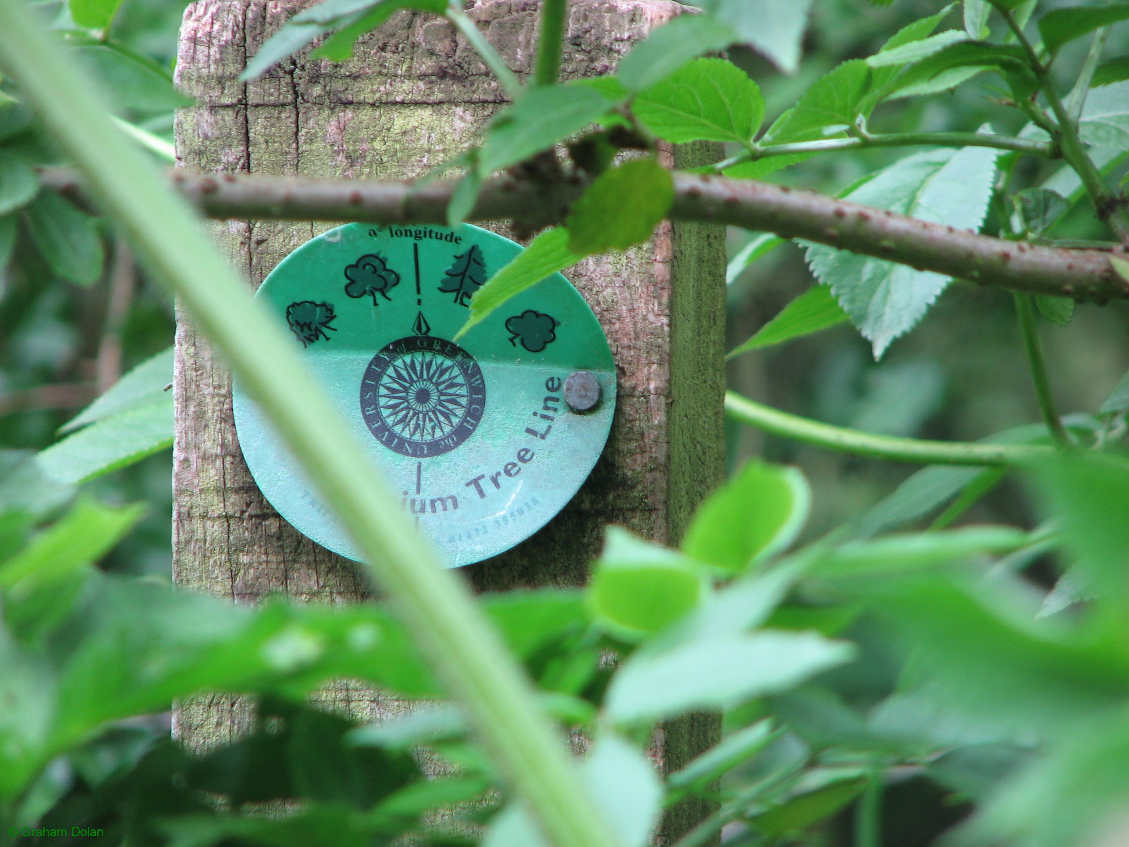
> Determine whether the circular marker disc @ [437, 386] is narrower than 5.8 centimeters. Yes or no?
No
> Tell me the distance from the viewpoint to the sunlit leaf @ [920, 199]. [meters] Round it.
About 0.29 meters
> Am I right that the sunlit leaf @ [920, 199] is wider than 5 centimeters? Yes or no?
No
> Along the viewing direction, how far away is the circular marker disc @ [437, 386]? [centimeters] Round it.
About 29 centimeters
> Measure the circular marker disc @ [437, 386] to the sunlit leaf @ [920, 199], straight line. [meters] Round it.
About 0.10 meters
